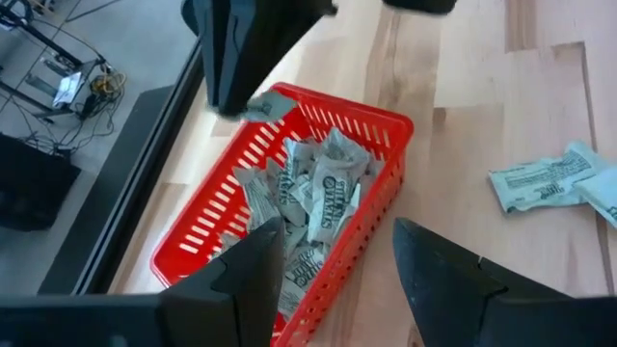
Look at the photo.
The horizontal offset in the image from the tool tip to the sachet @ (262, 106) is 41 mm left.
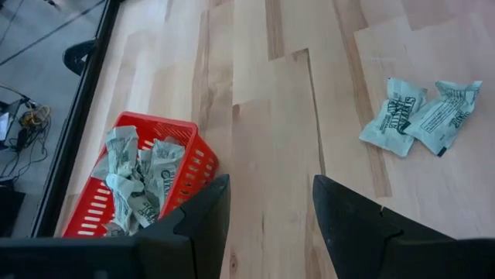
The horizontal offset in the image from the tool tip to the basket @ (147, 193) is 110 mm left.
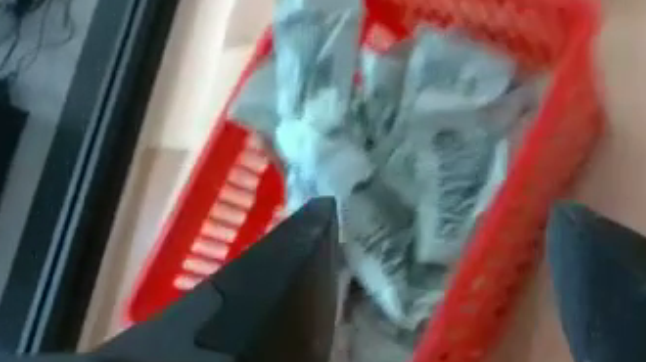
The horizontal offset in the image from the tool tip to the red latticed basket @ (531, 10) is 28 mm right.
